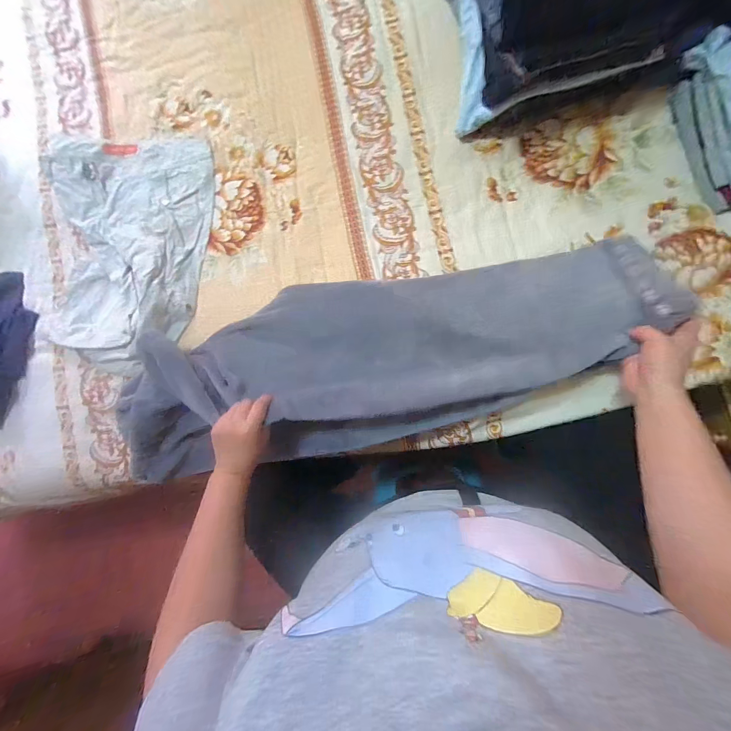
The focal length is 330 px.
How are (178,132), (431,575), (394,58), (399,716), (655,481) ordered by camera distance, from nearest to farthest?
(399,716) → (431,575) → (655,481) → (394,58) → (178,132)

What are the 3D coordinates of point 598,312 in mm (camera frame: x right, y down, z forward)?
(322, -74, 456)

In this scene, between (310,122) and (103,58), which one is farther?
(103,58)

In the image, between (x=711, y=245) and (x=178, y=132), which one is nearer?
(x=711, y=245)

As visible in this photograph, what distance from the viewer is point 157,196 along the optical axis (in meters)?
0.644

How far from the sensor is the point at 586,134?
1.820 feet

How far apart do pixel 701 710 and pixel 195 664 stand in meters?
0.320

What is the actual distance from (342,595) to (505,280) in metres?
0.461

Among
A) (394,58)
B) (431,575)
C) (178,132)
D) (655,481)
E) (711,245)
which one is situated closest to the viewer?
(431,575)

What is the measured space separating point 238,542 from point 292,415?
0.175 m

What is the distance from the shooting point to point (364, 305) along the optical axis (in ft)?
1.723

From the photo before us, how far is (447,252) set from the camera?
55.4cm

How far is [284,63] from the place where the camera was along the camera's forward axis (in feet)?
2.111

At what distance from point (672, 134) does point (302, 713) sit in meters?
0.851

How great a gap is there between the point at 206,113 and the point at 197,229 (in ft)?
0.809

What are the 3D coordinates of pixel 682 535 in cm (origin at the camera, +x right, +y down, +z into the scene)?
(31.2, 16.7, 32.3)

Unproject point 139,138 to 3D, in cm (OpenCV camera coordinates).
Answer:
(-46.4, -46.6, 67.5)

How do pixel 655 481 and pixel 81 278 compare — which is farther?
pixel 81 278

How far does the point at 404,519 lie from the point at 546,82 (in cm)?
74.1

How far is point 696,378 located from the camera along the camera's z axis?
18.86 inches

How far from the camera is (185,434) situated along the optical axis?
559 millimetres

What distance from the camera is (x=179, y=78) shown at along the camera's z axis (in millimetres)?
670

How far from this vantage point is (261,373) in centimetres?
51.6
